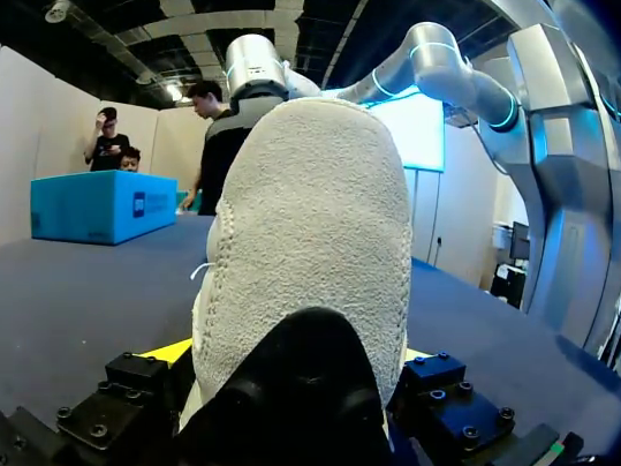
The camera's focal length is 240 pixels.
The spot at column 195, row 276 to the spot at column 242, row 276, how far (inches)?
8.9

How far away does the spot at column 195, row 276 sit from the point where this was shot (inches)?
10.5

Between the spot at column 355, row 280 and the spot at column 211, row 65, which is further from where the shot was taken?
spot at column 211, row 65

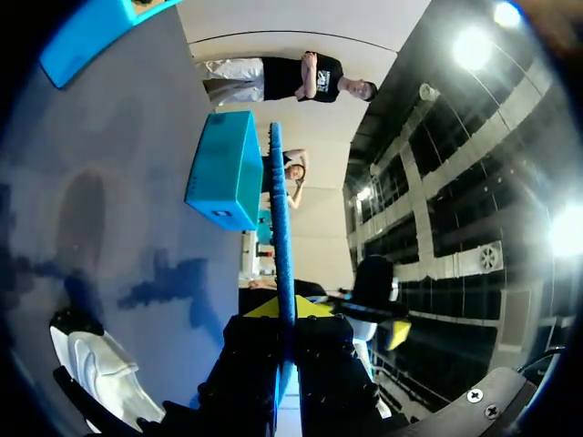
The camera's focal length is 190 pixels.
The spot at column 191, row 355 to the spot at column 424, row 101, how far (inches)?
214.7

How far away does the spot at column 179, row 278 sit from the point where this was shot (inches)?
16.1

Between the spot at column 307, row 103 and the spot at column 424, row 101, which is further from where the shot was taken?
spot at column 424, row 101

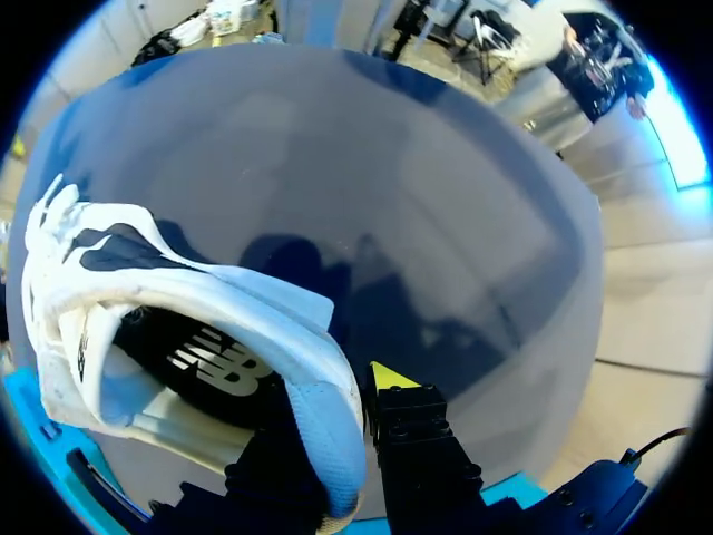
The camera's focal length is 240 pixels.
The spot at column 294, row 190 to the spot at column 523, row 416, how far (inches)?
17.3

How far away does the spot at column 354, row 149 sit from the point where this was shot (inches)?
8.2

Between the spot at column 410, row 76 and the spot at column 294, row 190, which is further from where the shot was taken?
spot at column 410, row 76

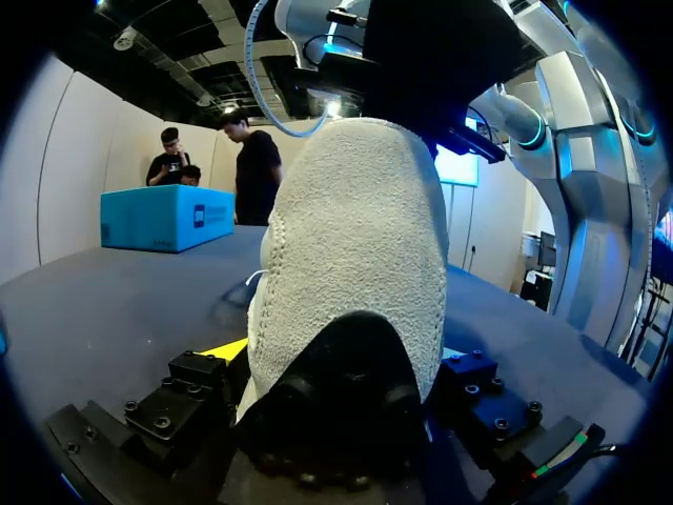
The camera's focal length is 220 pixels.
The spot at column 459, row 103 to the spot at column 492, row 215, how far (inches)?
106.7

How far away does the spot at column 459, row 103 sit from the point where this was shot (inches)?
3.3

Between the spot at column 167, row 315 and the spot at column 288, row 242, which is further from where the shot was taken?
spot at column 167, row 315

